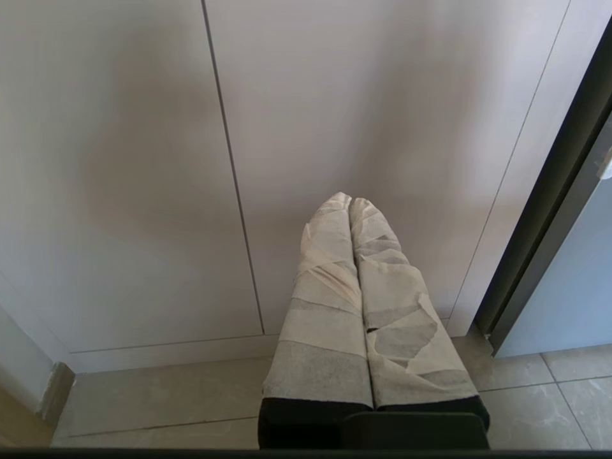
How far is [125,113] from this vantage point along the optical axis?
0.581 m

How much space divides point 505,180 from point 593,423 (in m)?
0.651

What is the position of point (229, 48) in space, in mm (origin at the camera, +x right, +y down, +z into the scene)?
(-97, -230, 537)

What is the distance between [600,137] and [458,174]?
0.212 m

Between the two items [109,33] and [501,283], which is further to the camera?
[501,283]

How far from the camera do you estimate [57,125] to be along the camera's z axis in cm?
58.1

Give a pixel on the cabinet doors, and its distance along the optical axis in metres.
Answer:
(94, 159), 0.624 metres

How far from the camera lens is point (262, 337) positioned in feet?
3.337

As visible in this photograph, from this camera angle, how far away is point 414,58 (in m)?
0.569

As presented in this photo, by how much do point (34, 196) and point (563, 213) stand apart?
2.883 feet

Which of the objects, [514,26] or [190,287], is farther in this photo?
[190,287]

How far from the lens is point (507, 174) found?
28.95 inches

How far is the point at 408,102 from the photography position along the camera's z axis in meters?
0.615

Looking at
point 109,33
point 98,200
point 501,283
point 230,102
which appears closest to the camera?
point 109,33

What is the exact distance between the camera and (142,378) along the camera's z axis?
41.01 inches

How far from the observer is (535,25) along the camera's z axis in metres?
0.554

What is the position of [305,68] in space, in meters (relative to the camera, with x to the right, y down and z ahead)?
(-0.002, -0.215, 0.565)

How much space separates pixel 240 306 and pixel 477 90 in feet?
2.034
